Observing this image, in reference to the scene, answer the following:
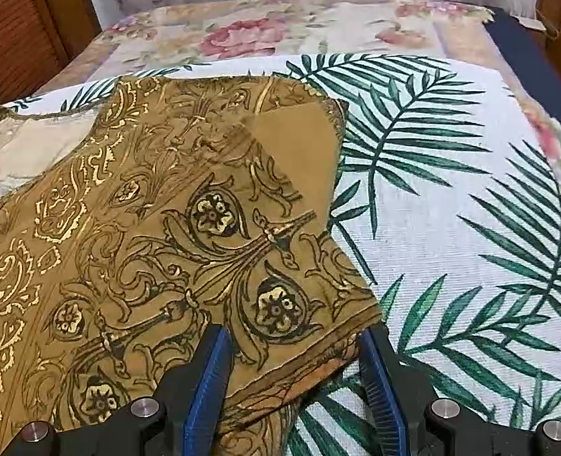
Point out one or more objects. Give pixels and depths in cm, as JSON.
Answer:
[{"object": "white palm-leaf cloth", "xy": [452, 200], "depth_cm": 15.7}]

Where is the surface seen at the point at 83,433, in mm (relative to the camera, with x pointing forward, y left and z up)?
(71, 46, -46)

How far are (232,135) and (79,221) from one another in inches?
3.46

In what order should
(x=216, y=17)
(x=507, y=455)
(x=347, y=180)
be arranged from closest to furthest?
(x=507, y=455), (x=347, y=180), (x=216, y=17)

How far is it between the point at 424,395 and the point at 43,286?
158 millimetres

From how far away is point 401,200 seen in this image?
0.530 ft

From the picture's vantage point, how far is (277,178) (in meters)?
0.167

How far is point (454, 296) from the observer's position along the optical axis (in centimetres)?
13.1

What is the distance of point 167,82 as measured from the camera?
0.788ft

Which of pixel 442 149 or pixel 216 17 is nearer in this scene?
pixel 442 149

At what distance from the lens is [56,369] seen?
124 mm

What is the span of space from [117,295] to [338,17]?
3.534 ft

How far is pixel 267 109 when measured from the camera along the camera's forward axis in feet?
0.669

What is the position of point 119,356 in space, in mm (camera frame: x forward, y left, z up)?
(124, 58, -45)

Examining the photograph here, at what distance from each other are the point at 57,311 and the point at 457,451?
0.496 feet

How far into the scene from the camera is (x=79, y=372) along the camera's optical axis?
4.81 inches

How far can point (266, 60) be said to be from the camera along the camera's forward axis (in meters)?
0.263

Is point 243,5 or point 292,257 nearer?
point 292,257
